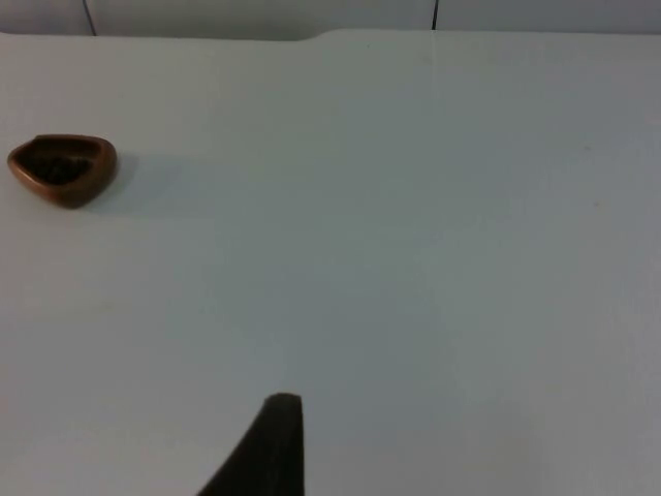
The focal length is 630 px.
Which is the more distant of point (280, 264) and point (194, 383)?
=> Point (280, 264).
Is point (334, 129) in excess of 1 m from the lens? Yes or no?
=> No.
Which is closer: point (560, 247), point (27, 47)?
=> Point (560, 247).
